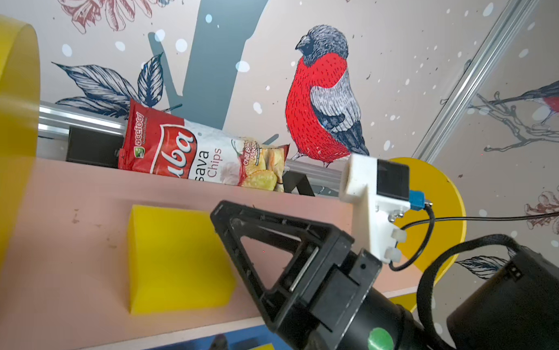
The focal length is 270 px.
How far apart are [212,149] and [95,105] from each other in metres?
0.18

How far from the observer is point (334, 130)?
63.4 centimetres

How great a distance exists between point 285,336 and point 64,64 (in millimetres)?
414

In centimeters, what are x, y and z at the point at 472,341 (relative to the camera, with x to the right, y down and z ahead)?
(10.2, 8.3, 14.8)

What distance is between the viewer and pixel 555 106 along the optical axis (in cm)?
59.8

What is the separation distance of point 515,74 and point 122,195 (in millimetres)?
834

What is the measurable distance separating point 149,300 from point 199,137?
0.25m

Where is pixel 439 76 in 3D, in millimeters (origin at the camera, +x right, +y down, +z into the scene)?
(387, -222, 699)

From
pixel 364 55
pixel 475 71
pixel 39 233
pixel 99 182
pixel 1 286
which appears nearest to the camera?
pixel 1 286

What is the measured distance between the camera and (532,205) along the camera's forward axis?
0.60 m

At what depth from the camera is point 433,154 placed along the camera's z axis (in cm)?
78.4

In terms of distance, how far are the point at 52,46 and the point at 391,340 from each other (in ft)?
1.52

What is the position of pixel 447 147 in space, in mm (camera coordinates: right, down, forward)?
(446, -66, 758)

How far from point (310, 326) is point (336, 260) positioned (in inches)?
1.43

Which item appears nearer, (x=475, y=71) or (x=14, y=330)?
(x=14, y=330)

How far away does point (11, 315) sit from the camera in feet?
0.48

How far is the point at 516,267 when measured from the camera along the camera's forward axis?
14.8 cm

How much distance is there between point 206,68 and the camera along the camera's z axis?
1.461 feet

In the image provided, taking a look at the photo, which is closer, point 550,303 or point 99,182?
point 550,303

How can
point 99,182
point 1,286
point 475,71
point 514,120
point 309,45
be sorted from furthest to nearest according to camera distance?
point 475,71, point 514,120, point 309,45, point 99,182, point 1,286

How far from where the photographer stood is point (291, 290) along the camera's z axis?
0.15 m

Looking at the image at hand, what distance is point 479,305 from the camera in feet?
0.50

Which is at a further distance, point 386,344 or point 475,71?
point 475,71
